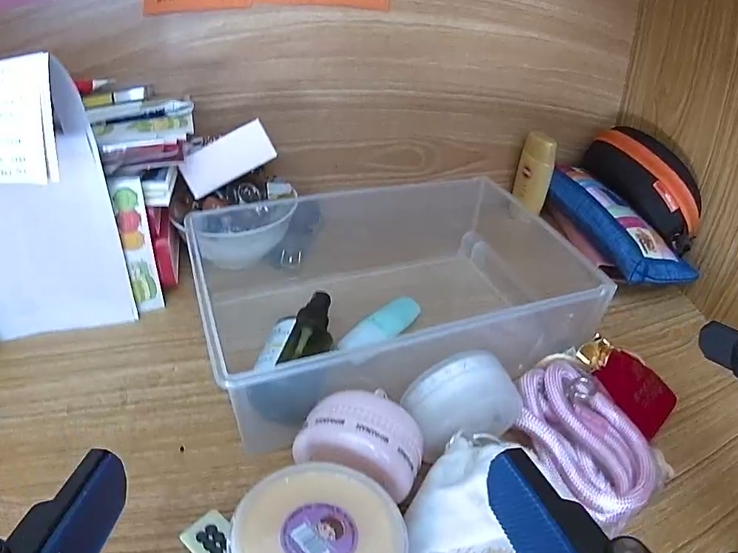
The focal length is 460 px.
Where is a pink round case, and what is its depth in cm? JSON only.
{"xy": [358, 440], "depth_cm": 19.0}
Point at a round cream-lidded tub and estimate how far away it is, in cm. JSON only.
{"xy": [320, 544], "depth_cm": 15.4}
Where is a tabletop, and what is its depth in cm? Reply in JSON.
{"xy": [101, 381], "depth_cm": 28.7}
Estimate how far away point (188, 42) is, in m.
0.314
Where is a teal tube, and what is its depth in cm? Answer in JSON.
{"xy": [377, 322], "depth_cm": 30.7}
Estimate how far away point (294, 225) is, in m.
0.336
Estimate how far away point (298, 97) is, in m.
0.367
